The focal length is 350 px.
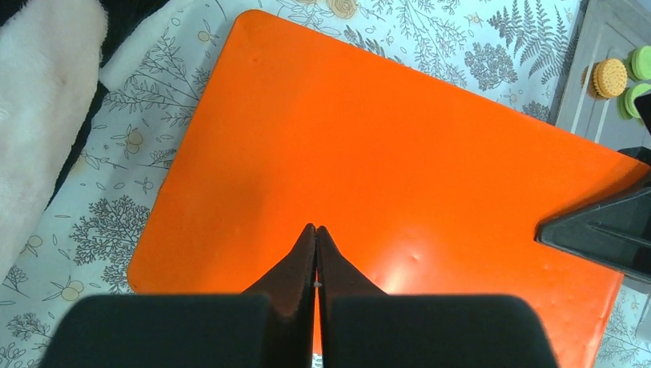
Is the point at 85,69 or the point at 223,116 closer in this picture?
the point at 85,69

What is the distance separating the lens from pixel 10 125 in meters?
0.126

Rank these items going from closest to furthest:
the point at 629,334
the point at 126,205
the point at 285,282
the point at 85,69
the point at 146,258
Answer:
1. the point at 285,282
2. the point at 85,69
3. the point at 146,258
4. the point at 126,205
5. the point at 629,334

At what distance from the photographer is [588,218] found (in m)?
0.237

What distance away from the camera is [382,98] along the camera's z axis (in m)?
0.230

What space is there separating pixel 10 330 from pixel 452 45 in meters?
0.445

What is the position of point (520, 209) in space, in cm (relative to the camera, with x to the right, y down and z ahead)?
(13.6, 1.8, 24.0)

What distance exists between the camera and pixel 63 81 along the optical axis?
0.461ft

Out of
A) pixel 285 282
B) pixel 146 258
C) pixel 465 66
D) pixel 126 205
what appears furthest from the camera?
pixel 465 66

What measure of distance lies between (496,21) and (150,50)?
35.5 cm

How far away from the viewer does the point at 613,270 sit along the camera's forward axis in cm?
24.5

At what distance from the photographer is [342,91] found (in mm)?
229

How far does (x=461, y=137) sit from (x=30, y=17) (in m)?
0.228

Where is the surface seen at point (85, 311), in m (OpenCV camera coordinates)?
(-0.023, 0.012, 0.032)

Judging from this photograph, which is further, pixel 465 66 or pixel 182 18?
pixel 465 66

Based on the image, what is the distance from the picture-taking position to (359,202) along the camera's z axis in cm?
22.7

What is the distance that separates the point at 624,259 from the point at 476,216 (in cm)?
10.7

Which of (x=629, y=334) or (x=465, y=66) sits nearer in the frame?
(x=465, y=66)

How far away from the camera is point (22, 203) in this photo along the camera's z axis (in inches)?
5.91

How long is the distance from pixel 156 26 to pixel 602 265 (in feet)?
1.175

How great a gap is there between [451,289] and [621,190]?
0.462 ft

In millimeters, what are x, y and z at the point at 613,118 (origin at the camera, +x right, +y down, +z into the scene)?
(376, -85, 448)

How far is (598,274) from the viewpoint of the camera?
24.4 centimetres
